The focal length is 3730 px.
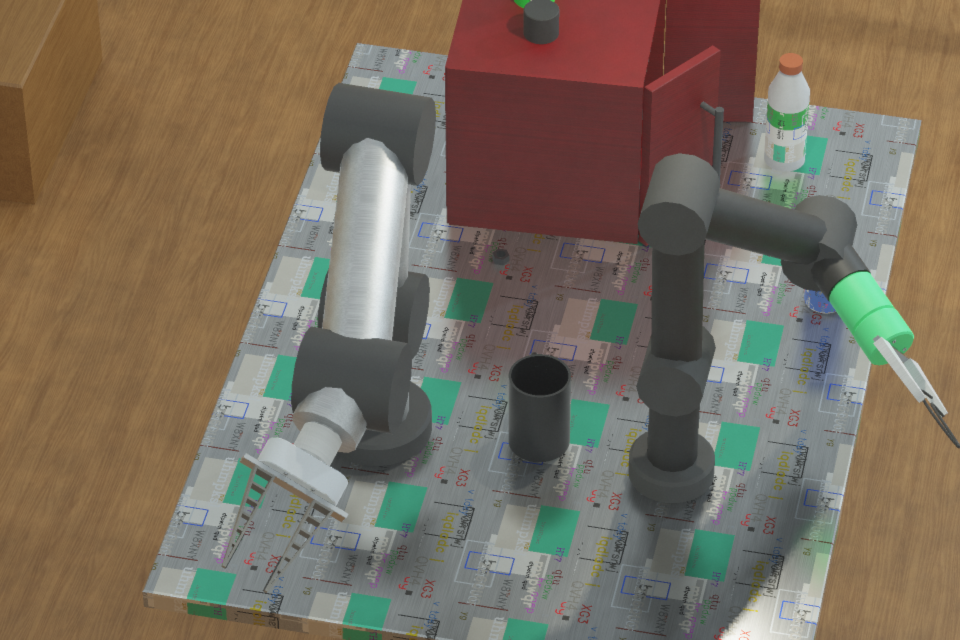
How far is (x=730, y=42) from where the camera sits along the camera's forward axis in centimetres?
488.6

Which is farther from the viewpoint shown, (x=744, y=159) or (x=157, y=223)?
(x=157, y=223)

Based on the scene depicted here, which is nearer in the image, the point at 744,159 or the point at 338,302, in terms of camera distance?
the point at 338,302

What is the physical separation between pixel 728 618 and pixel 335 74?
6.425ft

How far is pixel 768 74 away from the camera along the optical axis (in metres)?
6.056

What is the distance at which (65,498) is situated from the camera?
5.353m

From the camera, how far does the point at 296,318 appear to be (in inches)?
185.02

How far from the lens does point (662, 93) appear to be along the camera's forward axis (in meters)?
4.639

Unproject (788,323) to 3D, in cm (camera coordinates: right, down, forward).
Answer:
(38.8, 0.4, 469.1)

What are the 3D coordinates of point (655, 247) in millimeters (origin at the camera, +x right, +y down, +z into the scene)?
(197, -82, 4197)

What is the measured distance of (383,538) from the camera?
4.418 metres

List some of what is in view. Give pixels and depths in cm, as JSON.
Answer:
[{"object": "bottle", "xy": [787, 116], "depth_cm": 484.2}, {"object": "cylinder", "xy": [541, 21], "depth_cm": 466.3}]

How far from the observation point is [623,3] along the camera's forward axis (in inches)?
187.01

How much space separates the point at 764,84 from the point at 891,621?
1.180m

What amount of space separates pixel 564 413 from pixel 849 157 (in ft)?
2.224

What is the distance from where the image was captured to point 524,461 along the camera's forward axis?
451.2 centimetres

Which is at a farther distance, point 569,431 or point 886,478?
point 886,478

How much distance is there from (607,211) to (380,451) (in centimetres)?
50.0
